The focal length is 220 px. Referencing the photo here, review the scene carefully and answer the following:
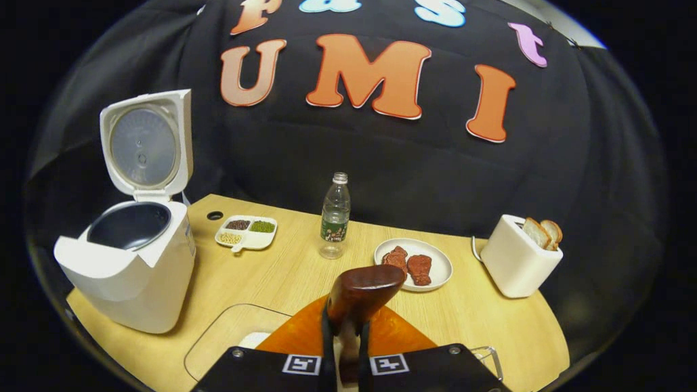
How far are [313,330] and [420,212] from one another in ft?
2.292

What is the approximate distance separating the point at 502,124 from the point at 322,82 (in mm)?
621

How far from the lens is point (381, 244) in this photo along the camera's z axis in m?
0.548

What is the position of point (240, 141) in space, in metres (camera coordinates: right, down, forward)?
(-0.425, -0.247, 0.762)

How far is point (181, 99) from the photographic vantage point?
0.248 metres

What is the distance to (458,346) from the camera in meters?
0.062

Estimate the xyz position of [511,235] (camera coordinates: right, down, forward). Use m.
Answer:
(0.415, 0.111, 0.430)

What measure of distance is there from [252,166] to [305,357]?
2.760ft

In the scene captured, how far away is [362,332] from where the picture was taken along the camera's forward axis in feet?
0.291

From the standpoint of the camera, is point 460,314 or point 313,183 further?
point 313,183

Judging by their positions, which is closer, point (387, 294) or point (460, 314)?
point (387, 294)

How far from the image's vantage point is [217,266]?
41.2cm

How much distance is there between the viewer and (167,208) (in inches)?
12.54

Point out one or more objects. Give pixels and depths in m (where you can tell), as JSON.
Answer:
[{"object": "table", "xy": [287, 271], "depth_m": 0.446}, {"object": "wooden spoon", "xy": [363, 292], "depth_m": 0.082}, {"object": "clear container", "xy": [226, 339]}]

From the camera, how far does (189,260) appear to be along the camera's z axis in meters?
0.326

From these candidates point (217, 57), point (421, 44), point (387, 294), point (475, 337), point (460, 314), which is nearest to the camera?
point (387, 294)

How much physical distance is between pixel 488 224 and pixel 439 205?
0.768 feet

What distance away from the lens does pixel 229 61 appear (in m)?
0.626
